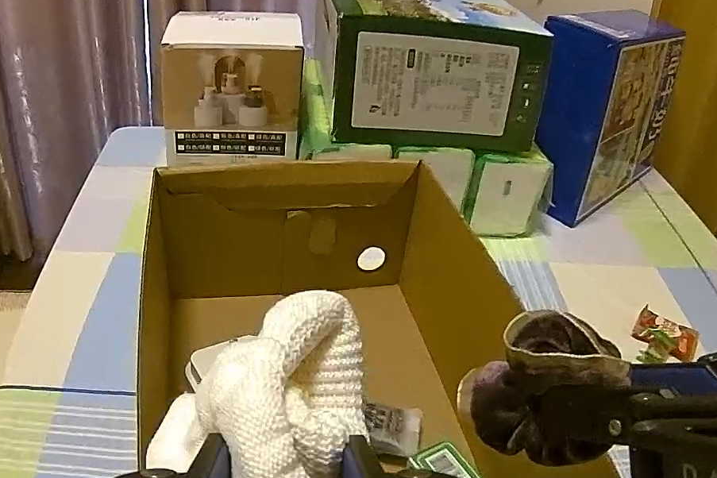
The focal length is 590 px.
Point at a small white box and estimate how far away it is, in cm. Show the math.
Position in the image: (227, 67)
Endpoints: (159, 88), (300, 88)
Apparent size = 300 − 159 = 141 px
Real size ≈ 13.3 cm
Distance = focal length × real size / apparent size = 590 × 13.3 / 141 = 55.7 cm
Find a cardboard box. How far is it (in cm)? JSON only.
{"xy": [615, 63], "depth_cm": 49.4}
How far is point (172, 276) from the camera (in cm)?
49.2
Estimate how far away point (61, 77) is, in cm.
145.9
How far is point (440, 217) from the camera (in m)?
0.427
